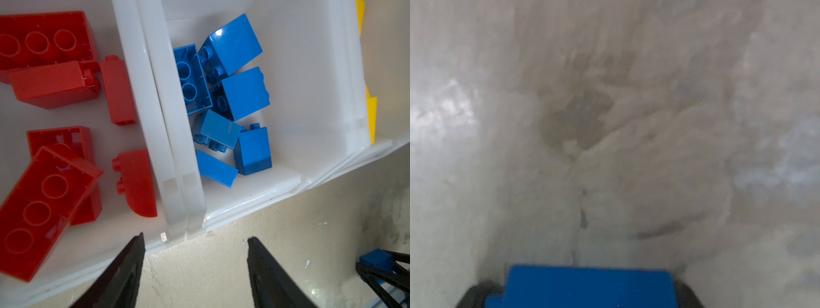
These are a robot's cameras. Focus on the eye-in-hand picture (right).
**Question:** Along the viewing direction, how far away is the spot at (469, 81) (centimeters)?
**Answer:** about 7.3 centimeters

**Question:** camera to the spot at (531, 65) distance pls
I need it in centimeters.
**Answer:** about 7.2 centimeters

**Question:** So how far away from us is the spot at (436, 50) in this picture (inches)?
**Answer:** about 2.7 inches

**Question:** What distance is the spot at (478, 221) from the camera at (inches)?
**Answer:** about 3.5 inches

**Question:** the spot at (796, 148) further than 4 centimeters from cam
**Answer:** yes

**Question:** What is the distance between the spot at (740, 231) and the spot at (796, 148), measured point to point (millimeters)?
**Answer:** about 22 millimeters

